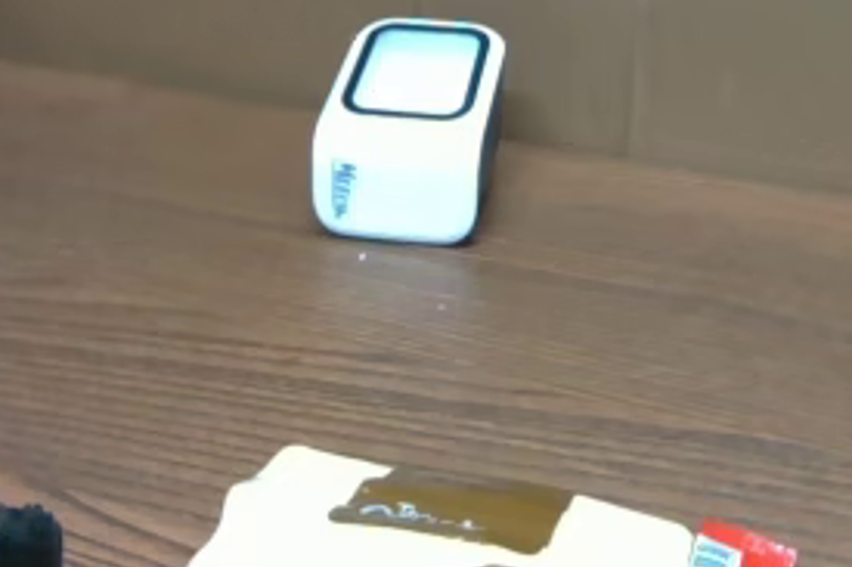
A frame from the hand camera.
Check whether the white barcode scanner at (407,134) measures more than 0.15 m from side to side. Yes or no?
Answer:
no
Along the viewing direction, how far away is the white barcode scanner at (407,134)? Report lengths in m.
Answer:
roughly 0.517 m
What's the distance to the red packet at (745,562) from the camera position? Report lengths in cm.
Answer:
roughly 33.0 cm
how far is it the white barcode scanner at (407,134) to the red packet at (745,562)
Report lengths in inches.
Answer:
roughly 10.9 in
